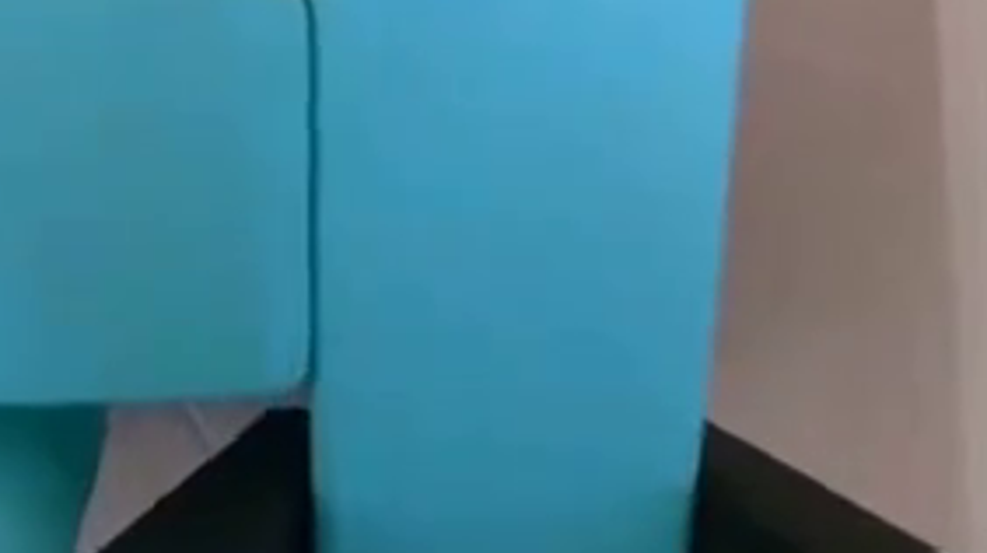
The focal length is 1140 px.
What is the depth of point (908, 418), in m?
0.12
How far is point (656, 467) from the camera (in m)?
0.09
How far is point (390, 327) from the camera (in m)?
0.08
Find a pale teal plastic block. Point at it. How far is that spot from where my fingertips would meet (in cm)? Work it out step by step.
Where the fingertips would meet: pixel (482, 469), depth: about 10.9 cm
Pale teal plastic block: pixel (530, 50), depth: about 7.8 cm
Forward = object depth - fingertip depth = 7.8 - 10.9 = -3.1 cm
Right of the fingertips: about 0.0 cm
Down from the fingertips: about -3.4 cm
Distance = sqrt(forward^2 + right^2 + down^2) = sqrt((-3.1)^2 + 0.0^2 + (-3.4)^2) = 4.6 cm
